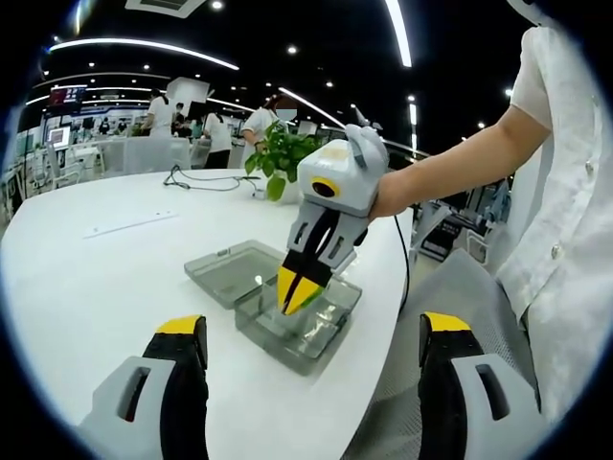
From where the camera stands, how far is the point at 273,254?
365 millimetres

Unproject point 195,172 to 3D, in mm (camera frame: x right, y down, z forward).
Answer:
(-654, -323, 982)

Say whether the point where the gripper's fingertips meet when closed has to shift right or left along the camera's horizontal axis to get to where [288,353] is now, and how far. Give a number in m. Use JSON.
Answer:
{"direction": "left", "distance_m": 0.027}

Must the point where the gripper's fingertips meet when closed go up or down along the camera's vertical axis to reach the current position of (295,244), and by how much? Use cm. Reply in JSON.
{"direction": "up", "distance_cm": 4.1}

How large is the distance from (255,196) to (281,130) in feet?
0.930

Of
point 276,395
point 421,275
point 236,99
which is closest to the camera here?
point 276,395

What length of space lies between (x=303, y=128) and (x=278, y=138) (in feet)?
16.326

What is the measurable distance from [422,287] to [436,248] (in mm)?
2847

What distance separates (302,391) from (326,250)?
0.530 feet

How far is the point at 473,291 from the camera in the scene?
0.220 m

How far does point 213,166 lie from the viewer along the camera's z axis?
238.7 cm

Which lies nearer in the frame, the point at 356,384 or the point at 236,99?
the point at 356,384

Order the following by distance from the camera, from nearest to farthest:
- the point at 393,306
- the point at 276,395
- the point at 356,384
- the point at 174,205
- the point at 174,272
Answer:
the point at 276,395 < the point at 356,384 < the point at 174,272 < the point at 393,306 < the point at 174,205

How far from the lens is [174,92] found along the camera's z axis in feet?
11.140

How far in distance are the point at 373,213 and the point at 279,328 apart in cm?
19.1

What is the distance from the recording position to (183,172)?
0.916m

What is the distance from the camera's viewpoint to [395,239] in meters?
0.735

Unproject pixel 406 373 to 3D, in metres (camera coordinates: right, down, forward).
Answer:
(0.135, 0.204, 0.207)

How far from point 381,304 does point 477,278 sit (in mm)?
185

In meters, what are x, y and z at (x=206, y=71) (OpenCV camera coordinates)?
(-2.612, -3.926, 3.365)

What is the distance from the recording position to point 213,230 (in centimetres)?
44.7

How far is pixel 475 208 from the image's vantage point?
3590 millimetres

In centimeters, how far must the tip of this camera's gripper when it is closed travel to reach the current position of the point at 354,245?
11.2

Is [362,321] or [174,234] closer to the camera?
[362,321]

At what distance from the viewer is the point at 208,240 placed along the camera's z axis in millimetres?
401

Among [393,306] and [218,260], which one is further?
[393,306]

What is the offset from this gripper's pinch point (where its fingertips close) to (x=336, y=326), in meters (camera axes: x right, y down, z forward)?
(0.027, 0.059, 0.108)
